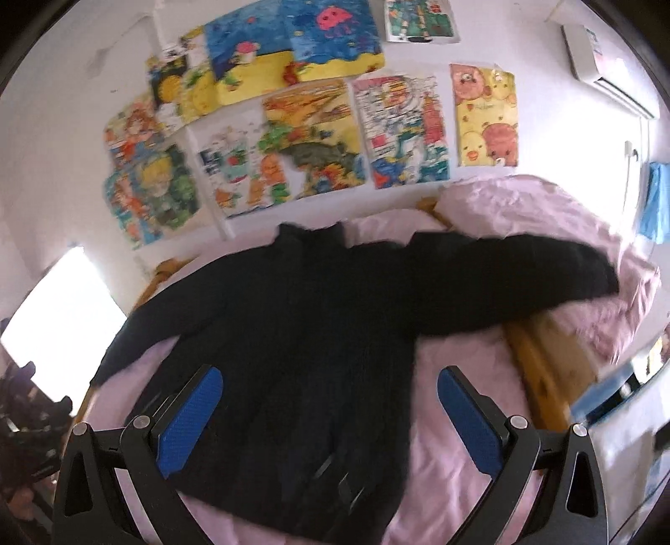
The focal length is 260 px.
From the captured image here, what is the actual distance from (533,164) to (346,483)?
110.7 cm

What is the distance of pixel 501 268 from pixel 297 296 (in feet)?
1.355

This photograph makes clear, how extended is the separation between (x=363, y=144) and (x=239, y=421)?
30.64 inches

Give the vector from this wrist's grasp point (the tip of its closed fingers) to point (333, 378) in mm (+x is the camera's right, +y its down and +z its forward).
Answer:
(2, 106, 268)

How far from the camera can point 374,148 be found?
69.6 cm

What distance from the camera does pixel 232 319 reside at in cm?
56.0

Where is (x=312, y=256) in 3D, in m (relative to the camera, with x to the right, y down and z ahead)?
(-0.049, -0.085, 0.660)

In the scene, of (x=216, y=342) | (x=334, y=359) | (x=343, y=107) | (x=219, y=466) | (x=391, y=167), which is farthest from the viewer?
(x=391, y=167)

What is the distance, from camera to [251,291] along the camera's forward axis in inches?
23.73

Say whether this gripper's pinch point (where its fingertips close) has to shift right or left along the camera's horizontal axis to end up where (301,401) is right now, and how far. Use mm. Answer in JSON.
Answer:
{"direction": "left", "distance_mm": 48}

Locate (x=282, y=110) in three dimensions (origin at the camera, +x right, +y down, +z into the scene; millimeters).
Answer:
(-147, -536, 619)

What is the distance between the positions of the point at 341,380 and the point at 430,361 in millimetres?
151

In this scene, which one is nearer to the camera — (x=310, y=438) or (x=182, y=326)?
(x=310, y=438)

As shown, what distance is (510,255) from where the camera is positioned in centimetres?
34.7

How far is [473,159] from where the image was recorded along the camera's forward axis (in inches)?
26.94

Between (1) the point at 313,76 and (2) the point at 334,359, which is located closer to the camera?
(2) the point at 334,359

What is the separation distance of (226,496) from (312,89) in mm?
935

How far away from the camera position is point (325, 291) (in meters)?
0.553

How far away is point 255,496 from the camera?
0.819 feet

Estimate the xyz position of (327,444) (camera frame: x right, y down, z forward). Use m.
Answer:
(-0.005, 0.208, 0.300)

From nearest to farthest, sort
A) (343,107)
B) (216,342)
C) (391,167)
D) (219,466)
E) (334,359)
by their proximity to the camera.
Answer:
(219,466)
(334,359)
(216,342)
(343,107)
(391,167)

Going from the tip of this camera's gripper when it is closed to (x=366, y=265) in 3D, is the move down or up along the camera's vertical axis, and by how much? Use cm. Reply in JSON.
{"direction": "up", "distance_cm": 9.1}

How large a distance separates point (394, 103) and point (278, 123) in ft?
1.164

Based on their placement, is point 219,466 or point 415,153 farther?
point 415,153

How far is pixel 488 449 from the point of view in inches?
2.37

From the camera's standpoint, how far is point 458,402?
8.6 cm

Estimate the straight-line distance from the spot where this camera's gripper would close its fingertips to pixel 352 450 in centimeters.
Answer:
23.5
